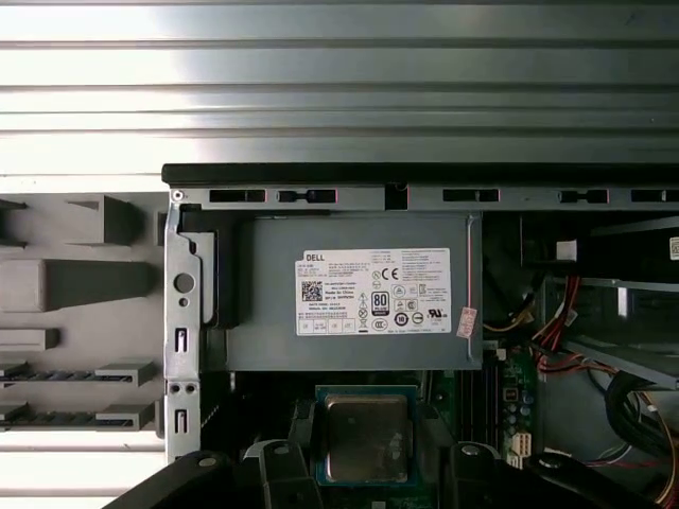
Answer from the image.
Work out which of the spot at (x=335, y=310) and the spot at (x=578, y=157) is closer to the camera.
the spot at (x=335, y=310)
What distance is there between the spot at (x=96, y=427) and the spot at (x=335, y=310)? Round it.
0.26 meters
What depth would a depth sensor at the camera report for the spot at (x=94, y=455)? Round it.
0.37 meters
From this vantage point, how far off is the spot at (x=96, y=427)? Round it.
0.34 meters
